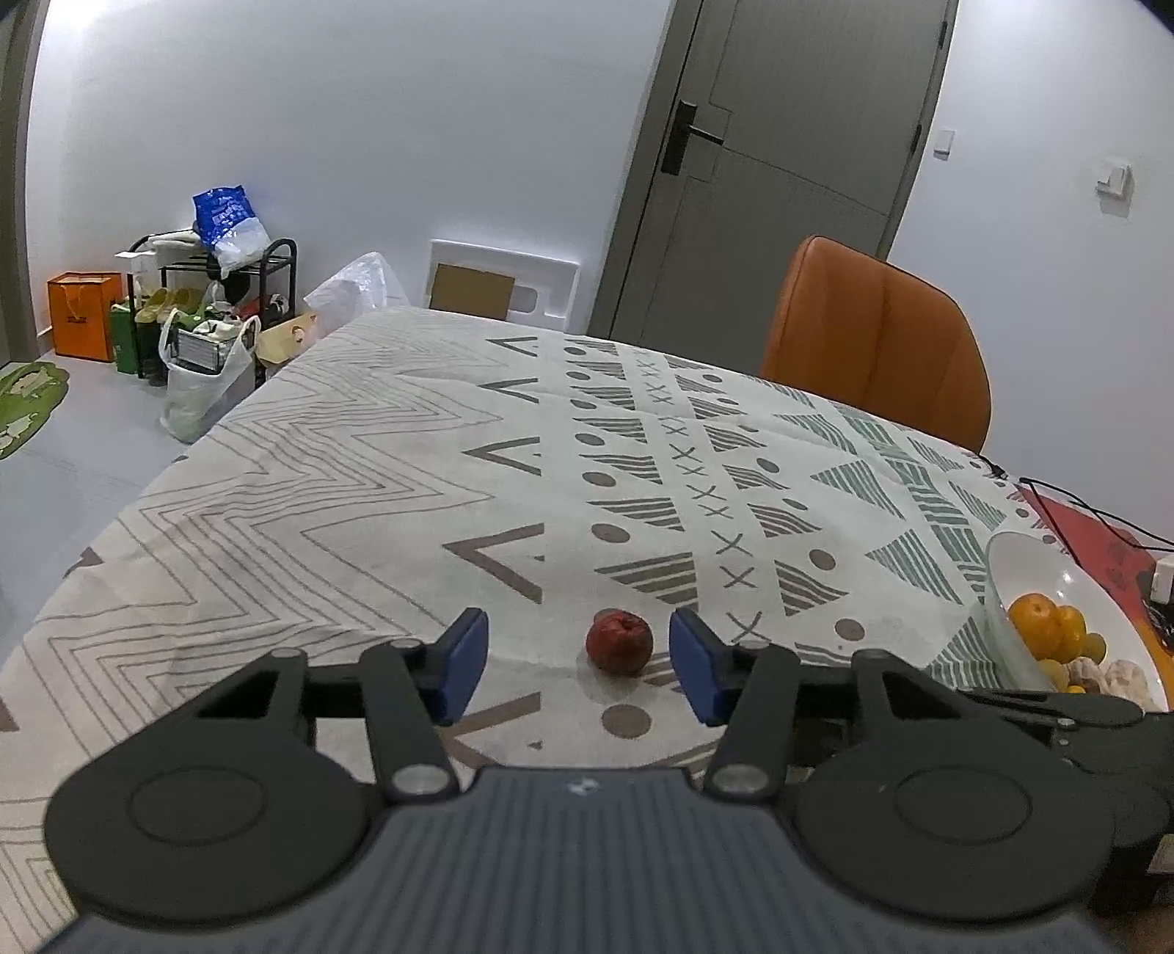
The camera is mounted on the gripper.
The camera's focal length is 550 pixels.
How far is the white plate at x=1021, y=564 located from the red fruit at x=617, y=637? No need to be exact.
Around 32 cm.
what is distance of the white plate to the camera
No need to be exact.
Around 30 cm.
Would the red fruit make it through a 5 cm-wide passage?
Yes.
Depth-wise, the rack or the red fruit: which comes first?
The red fruit.
